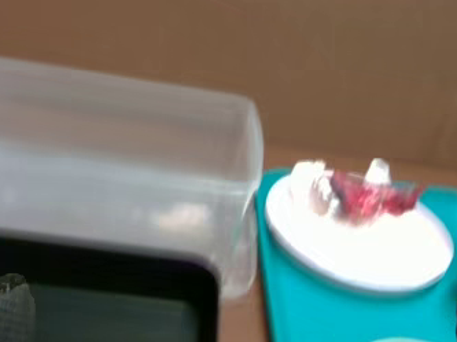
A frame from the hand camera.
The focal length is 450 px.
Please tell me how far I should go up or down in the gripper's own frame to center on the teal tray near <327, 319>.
208 mm down.
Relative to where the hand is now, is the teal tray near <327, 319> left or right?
Right.
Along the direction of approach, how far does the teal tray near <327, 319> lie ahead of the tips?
~184 mm.
